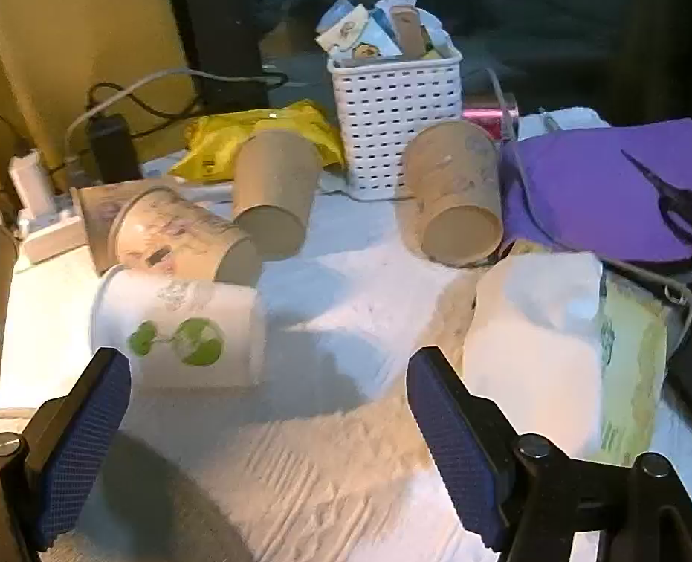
I want to know how far the spot at (548, 38) is from the camera. Answer in cm. Answer in JSON.

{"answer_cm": 55}

Estimate how far from the lens the spot at (149, 363) is. Answer in cm. Answer in JSON.

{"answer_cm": 21}

Work out how far the spot at (617, 228) is from the camera's viewpoint. Answer in cm. Answer in JSON.

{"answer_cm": 27}

Determine whether the spot at (189, 353) or the spot at (444, 216) is closer to the camera. Answer in JSON.

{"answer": "spot at (189, 353)"}

So how far away from us is the spot at (429, 42) in this picture in cm? Answer in JSON.

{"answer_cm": 32}

